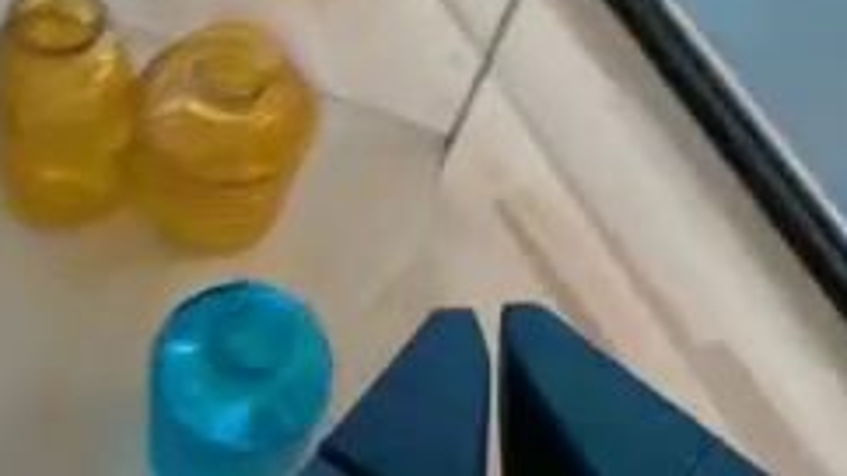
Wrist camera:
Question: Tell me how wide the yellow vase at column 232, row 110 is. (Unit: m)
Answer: 0.07 metres.

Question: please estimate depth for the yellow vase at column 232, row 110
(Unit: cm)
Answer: 43 centimetres.

